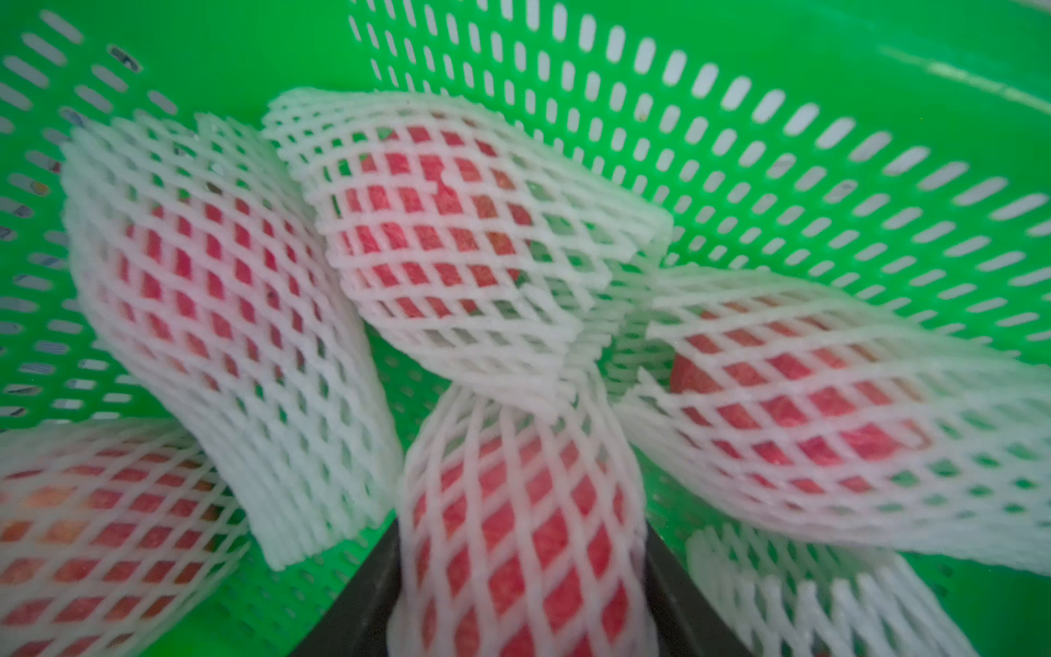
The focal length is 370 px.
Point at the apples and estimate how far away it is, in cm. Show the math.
Position in the image: (444, 216)
Endpoints: (379, 332), (499, 118)
Size in pixels = sqrt((499 - 379)^2 + (332 - 118)^2) = 245 px
Real size ≈ 6.4 cm
Distance = focal length * real size / size in pixels = 370 * 6.4 / 245 = 9.7 cm
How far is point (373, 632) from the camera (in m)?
0.065
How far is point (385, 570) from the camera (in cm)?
7.1
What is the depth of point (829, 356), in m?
0.083
